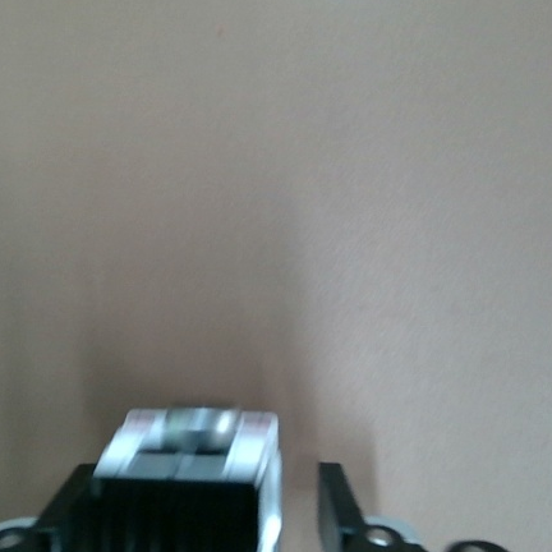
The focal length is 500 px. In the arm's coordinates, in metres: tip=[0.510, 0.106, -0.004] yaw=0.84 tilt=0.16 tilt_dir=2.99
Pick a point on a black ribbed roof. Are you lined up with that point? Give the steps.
Black ribbed roof: pixel (182, 534)
Going straight down, the gripper lands at: (209, 482)
Offset right in the picture ≈ -0.001 m
Offset up in the picture ≈ 0.001 m
Picture right, in the arm's axes = (cos(yaw), sin(yaw)) = (cos(0.84), sin(0.84)) = (0.667, 0.745)
Picture up, in the arm's axes = (-sin(yaw), cos(yaw)) = (-0.745, 0.667)
Move = offset right × picture right + offset up × picture up = -0.001 × (0.667, 0.745) + 0.001 × (-0.745, 0.667) = (-0.001, 0.000) m
Goal = tip + move = (0.510, 0.106) + (-0.001, 0.000) = (0.509, 0.106) m
Distance to move = √((-0.001)² + 0.000²) = 0.001 m
Lined up (within 0.02 m)? 0.001 < 0.02, so yes
